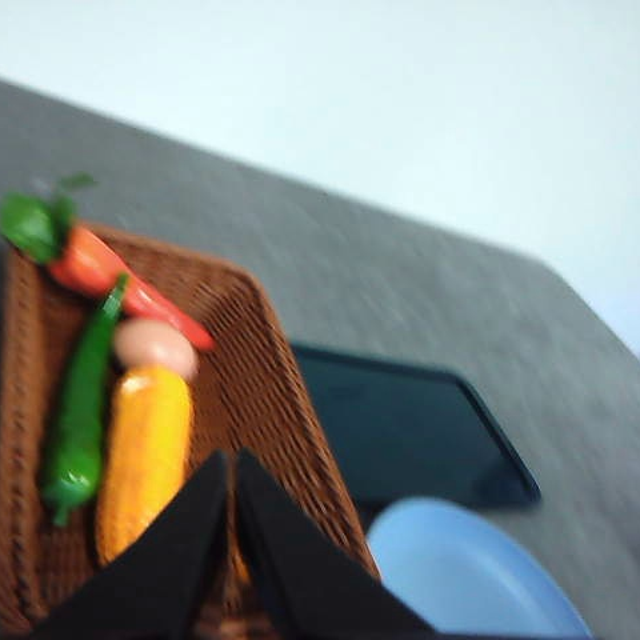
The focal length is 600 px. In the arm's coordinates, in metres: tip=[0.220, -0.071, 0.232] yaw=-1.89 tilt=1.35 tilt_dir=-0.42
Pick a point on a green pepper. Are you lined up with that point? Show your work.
Green pepper: pixel (80, 419)
Where the gripper would land, going straight down: below the image
Offset right in the image ≈ -0.019 m
Offset up in the image ≈ 0.164 m
Image right, in the arm's axes = (cos(yaw), sin(yaw)) = (cos(-1.89), sin(-1.89)) = (-0.314, -0.949)
Image up, in the arm's axes = (-sin(yaw), cos(yaw)) = (0.949, -0.314)
Move = offset right · image right + offset up · image up = -0.019 · (-0.314, -0.949) + 0.164 · (0.949, -0.314) = (0.162, -0.033) m
Goal = tip + move = (0.220, -0.071) + (0.162, -0.033) = (0.382, -0.104) m
Distance to move = √(0.162² + (-0.033)²) = 0.165 m
Lined up (within 0.02 m)? 0.165 ≥ 0.02, so no
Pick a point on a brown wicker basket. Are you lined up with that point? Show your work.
Brown wicker basket: pixel (260, 359)
Where the gripper would land, going straight down: below the image
Offset right in the image ≈ 0.096 m
Offset up in the image ≈ 0.272 m
Image right, in the arm's axes = (cos(yaw), sin(yaw)) = (cos(-1.89), sin(-1.89)) = (-0.314, -0.949)
Image up, in the arm's axes = (-sin(yaw), cos(yaw)) = (0.949, -0.314)
Move = offset right · image right + offset up · image up = 0.096 · (-0.314, -0.949) + 0.272 · (0.949, -0.314) = (0.228, -0.177) m
Goal = tip + move = (0.220, -0.071) + (0.228, -0.177) = (0.448, -0.248) m
Distance to move = √(0.228² + (-0.177)²) = 0.289 m
Lined up (within 0.02 m)? 0.289 ≥ 0.02, so no
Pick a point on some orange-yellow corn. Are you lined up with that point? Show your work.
Orange-yellow corn: pixel (143, 458)
Where the gripper would land, going straight down: below the image
Offset right in the image ≈ 0.018 m
Offset up in the image ≈ 0.142 m
Image right, in the arm's axes = (cos(yaw), sin(yaw)) = (cos(-1.89), sin(-1.89)) = (-0.314, -0.949)
Image up, in the arm's axes = (-sin(yaw), cos(yaw)) = (0.949, -0.314)
Move = offset right · image right + offset up · image up = 0.018 · (-0.314, -0.949) + 0.142 · (0.949, -0.314) = (0.129, -0.062) m
Goal = tip + move = (0.220, -0.071) + (0.129, -0.062) = (0.349, -0.133) m
Distance to move = √(0.129² + (-0.062)²) = 0.143 m
Lined up (within 0.02 m)? 0.143 ≥ 0.02, so no
